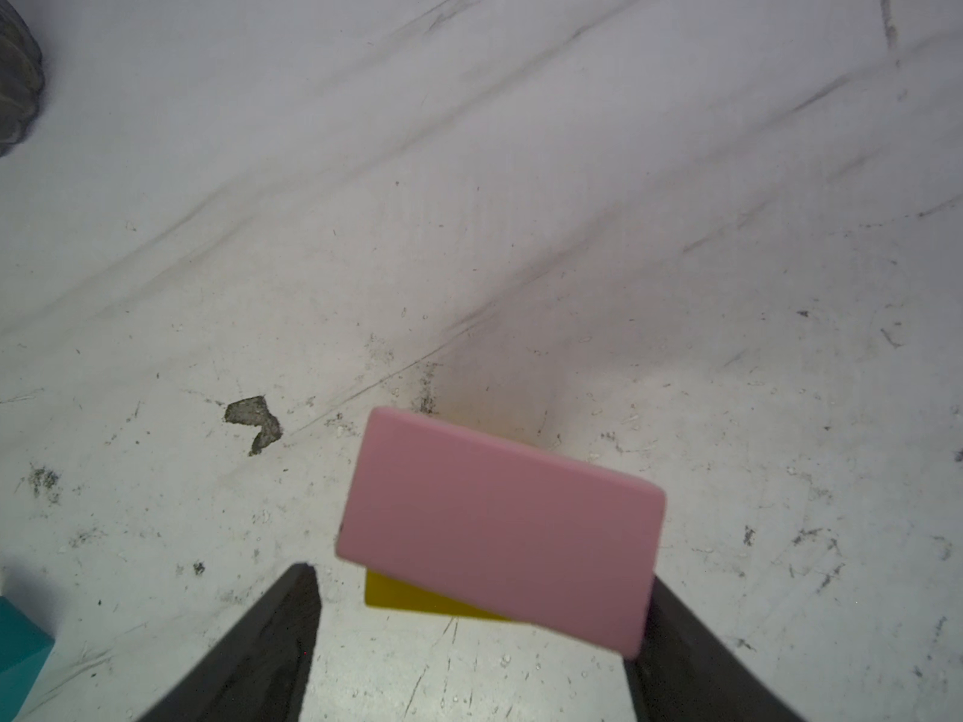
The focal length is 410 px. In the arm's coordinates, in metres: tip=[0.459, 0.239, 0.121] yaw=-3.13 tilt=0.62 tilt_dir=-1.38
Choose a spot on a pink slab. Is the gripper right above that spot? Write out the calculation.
Pink slab: pixel (499, 531)
Where the gripper would land: (456, 581)
Offset right in the image ≈ 0.011 m
Offset up in the image ≈ 0.016 m
Image right, in the arm's axes = (cos(yaw), sin(yaw)) = (cos(-3.13), sin(-3.13)) = (-1.000, -0.012)
Image up, in the arm's axes = (-sin(yaw), cos(yaw)) = (0.012, -1.000)
Move = offset right × image right + offset up × image up = 0.011 × (-1.000, -0.012) + 0.016 × (0.012, -1.000) = (-0.011, -0.016) m
Goal = tip + move = (0.459, 0.239) + (-0.011, -0.016) = (0.448, 0.223) m
Length of the move = √((-0.011)² + (-0.016)²) = 0.019 m
Lined up (within 0.02 m)? 0.019 < 0.02, so yes
